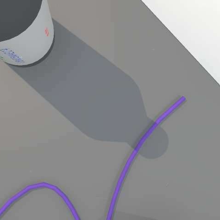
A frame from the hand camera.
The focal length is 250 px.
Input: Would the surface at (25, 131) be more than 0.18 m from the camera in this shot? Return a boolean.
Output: True
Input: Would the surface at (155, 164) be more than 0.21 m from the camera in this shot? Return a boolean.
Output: True
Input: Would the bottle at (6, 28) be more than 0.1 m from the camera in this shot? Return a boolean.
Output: True
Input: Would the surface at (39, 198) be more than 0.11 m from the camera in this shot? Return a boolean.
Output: True
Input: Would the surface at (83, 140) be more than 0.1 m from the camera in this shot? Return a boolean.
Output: True
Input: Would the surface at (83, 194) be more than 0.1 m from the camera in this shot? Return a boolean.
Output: True
